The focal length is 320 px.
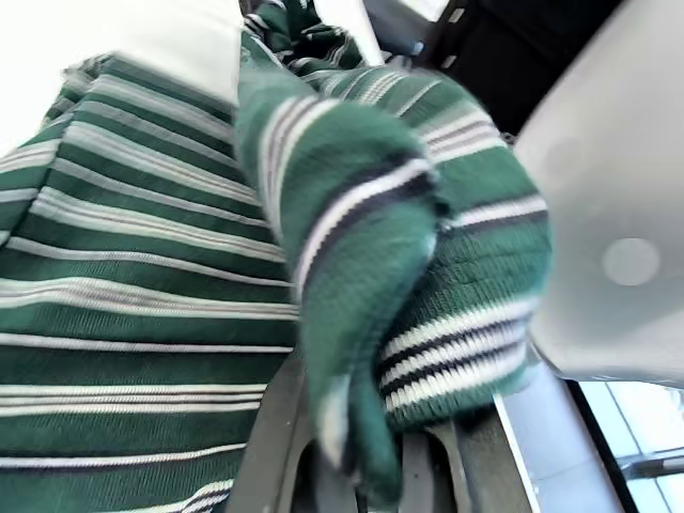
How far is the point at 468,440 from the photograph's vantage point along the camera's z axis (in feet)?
0.174

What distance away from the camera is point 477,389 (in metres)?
0.054

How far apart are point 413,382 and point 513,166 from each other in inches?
1.81

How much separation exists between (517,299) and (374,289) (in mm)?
25

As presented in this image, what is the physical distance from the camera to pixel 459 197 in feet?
0.198

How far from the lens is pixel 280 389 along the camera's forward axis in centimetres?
6.3

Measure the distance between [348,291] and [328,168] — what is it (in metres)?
0.023

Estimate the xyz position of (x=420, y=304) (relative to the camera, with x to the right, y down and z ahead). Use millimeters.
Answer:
(12, 5, 56)

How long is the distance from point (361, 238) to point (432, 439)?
3.6 cm

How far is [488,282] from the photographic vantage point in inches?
2.19

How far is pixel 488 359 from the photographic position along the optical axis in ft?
0.180

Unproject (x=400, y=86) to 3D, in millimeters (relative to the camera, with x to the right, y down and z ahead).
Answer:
(11, -45, 78)

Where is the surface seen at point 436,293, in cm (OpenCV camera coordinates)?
(1.4, 0.3, 5.6)

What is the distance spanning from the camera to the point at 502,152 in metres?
0.067

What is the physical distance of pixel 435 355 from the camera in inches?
2.15

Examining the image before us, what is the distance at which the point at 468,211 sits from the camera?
5.9 centimetres

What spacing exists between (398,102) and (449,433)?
0.242 ft
